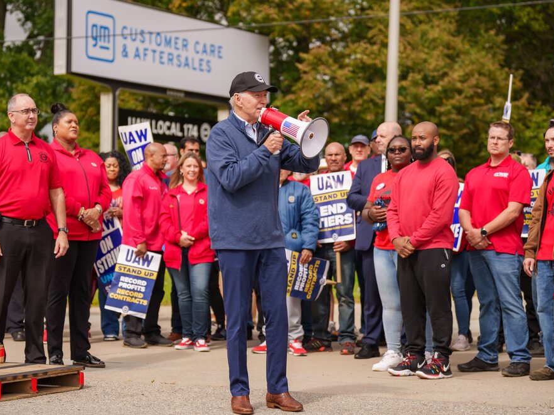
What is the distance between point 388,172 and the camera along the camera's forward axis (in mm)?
8968

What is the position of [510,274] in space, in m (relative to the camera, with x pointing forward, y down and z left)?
(8.17, 0.60, -2.09)

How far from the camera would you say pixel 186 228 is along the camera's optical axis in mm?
10209

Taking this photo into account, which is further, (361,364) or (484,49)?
(484,49)

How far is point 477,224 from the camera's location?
836 centimetres

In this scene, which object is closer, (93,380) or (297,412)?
(297,412)

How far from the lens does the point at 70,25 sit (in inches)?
746

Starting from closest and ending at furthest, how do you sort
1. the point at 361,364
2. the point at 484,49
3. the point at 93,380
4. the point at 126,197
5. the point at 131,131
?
the point at 93,380
the point at 361,364
the point at 126,197
the point at 131,131
the point at 484,49

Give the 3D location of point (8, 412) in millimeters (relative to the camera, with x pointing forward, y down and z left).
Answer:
(5905, 1341, 1758)

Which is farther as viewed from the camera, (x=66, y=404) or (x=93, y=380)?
(x=93, y=380)

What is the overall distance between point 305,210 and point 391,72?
25.5ft

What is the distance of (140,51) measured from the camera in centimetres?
2129

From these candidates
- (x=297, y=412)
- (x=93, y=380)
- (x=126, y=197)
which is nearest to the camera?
(x=297, y=412)

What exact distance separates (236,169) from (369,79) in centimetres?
2061

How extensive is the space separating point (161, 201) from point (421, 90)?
15462 millimetres

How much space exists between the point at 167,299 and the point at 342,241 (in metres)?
7.01

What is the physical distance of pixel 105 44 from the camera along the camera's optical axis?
19885 millimetres

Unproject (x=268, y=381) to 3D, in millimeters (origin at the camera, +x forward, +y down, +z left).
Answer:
(6250, 1200, 56)

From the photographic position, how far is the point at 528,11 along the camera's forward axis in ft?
97.4

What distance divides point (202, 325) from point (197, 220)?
3.87ft

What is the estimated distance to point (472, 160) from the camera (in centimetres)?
2726

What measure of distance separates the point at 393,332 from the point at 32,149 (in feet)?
12.1

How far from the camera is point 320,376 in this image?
7.99 m
